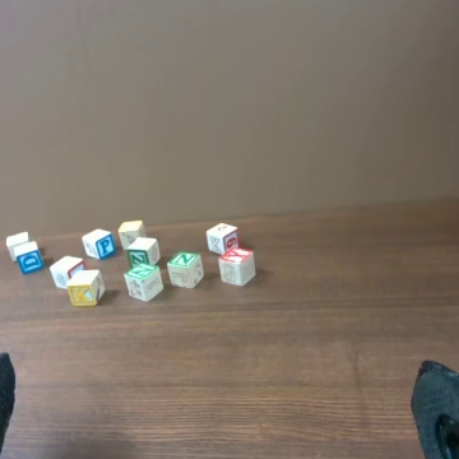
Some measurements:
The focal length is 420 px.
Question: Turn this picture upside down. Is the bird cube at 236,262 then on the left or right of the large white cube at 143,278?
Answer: left

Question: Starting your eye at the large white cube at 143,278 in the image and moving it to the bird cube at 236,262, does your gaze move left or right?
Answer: right

